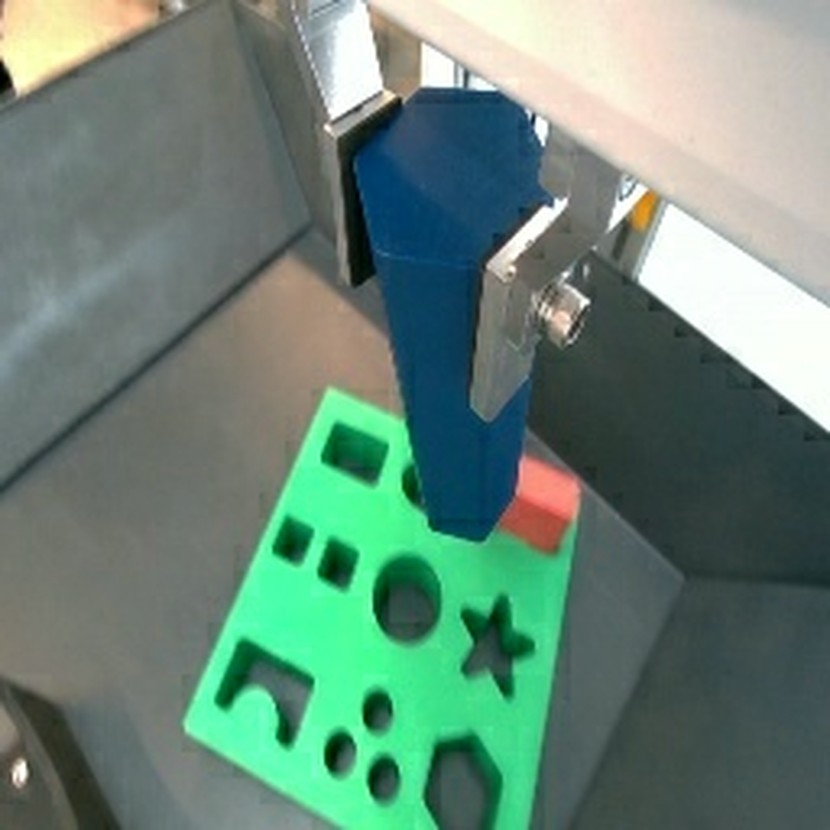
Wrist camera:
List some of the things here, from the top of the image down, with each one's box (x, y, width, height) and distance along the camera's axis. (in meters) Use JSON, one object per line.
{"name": "green shape sorting board", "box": [185, 389, 392, 441], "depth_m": 0.358}
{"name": "red block", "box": [499, 457, 81, 97], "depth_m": 0.362}

